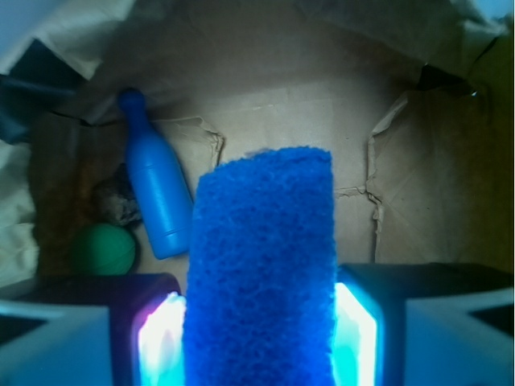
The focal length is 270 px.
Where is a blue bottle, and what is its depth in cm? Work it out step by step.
Pixel: (163, 197)
Endpoints: (129, 89), (180, 252)
Size in pixels = √((180 − 129)² + (252 − 89)²) = 171 px
Physical size ≈ 10.8 cm
Depth = focal length × physical size / size in pixels = 270 × 10.8 / 171 = 17.1 cm
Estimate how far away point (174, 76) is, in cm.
16.8
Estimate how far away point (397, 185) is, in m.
0.17
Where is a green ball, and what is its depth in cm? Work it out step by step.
Pixel: (102, 247)
Endpoints: (71, 249), (134, 249)
Size in pixels = 134 − 71 = 63 px
Physical size ≈ 3.7 cm
Depth = focal length × physical size / size in pixels = 270 × 3.7 / 63 = 15.9 cm
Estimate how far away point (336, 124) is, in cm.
17.5
